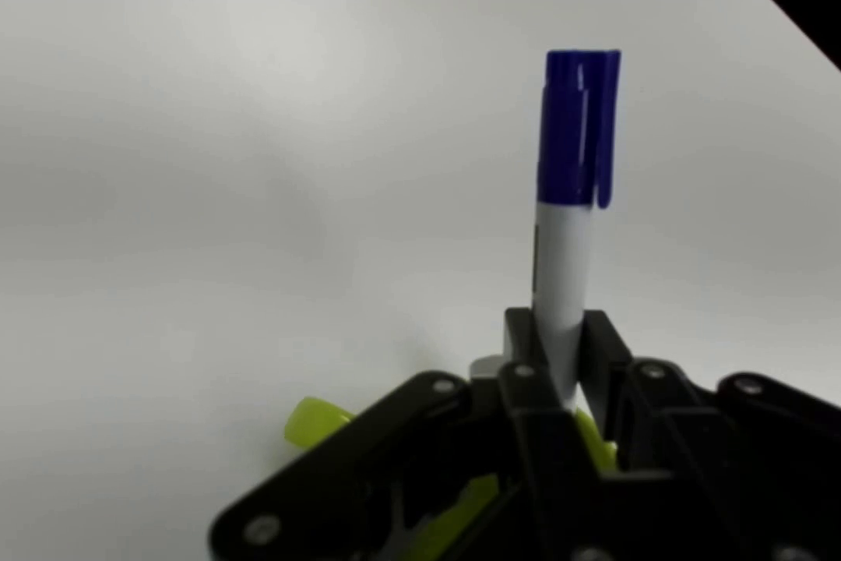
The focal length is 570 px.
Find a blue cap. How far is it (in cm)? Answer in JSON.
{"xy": [582, 71], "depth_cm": 13.6}
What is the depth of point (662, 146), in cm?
33.5
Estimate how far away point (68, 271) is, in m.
0.274
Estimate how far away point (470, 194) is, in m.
0.311
